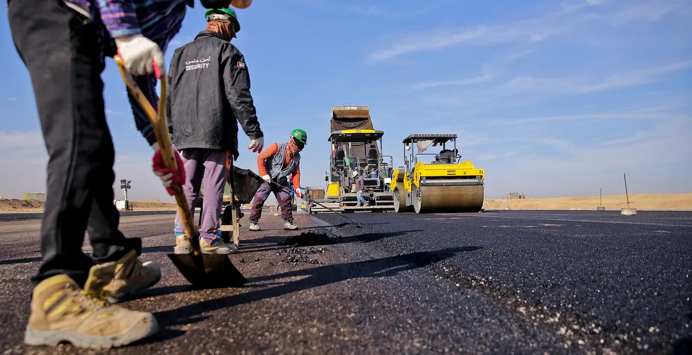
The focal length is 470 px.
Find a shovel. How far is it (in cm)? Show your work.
Pixel: (195, 259)
Edge pixels: (118, 55), (214, 286)
Span in the image = sqrt((214 - 118)**2 + (286 - 55)**2) = 250 px
Actual span ~ 98.2 cm
Distance = focal length * actual span / span in the image = 470 * 98.2 / 250 = 184.6 cm
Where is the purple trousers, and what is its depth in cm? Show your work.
Pixel: (212, 189)
Edge pixels: (204, 149), (207, 241)
Span in the image = sqrt((207 - 204)**2 + (241 - 149)**2) = 92 px
Actual span ~ 55.1 cm
Distance = focal length * actual span / span in the image = 470 * 55.1 / 92 = 281.5 cm
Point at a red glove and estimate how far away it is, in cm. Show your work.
Pixel: (167, 172)
Edge pixels: (154, 143), (174, 194)
Span in the image = sqrt((174 - 154)**2 + (194 - 143)**2) = 55 px
Actual span ~ 19.0 cm
Distance = focal length * actual span / span in the image = 470 * 19.0 / 55 = 162.4 cm
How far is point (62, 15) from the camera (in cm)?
155.9
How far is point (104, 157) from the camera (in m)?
1.577
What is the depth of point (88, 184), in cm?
153.0
